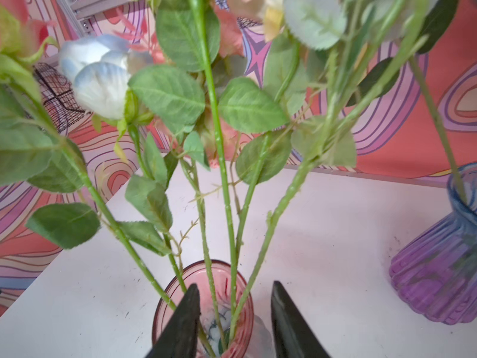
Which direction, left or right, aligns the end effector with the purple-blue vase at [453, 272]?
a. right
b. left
a
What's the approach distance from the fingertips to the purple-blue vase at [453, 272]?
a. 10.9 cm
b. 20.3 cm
a
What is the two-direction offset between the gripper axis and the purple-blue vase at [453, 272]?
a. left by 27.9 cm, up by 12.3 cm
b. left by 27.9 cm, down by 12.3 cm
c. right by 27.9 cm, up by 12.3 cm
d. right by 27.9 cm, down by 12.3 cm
d
